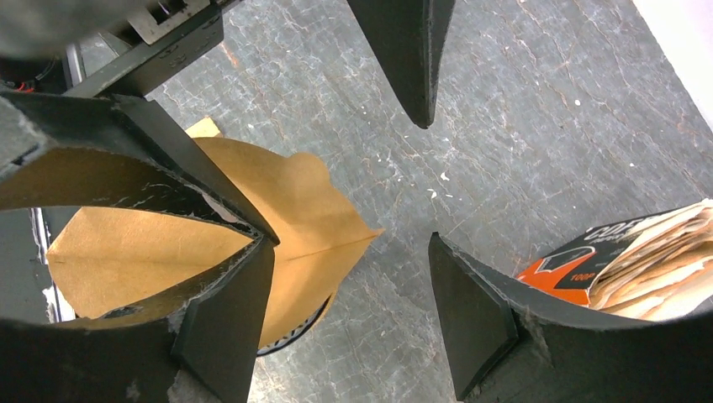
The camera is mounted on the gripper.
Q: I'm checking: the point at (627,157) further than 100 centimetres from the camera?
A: nope
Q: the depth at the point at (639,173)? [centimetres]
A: Around 43.2 centimetres.
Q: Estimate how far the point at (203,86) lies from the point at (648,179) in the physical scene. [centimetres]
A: Just about 53.8 centimetres.
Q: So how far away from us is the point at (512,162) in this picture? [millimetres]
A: That's 424 millimetres.
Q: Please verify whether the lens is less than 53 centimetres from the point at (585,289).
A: yep
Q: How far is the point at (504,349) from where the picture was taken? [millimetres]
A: Close to 75 millimetres.
